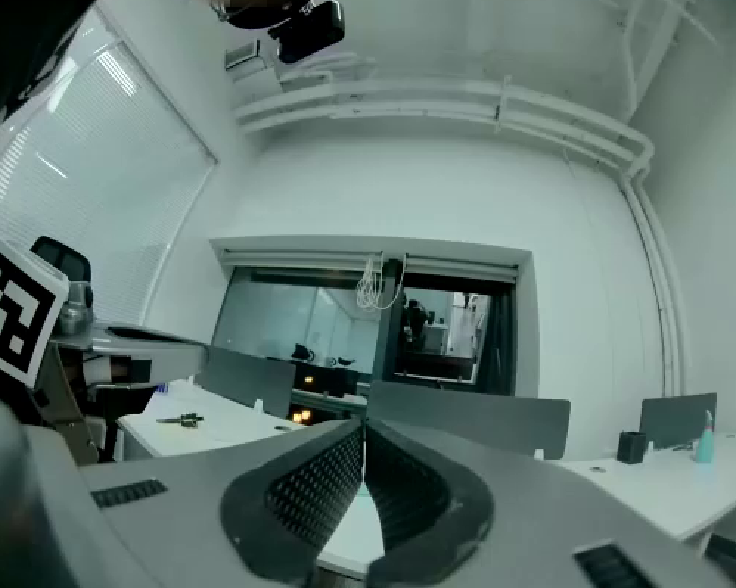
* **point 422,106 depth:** 4.2 ft.
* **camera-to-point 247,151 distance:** 5.4 ft.
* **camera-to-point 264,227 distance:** 4.5 ft.
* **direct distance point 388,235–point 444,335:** 2.7 ft.
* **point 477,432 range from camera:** 2.2 ft.
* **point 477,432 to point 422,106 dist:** 6.1 ft.
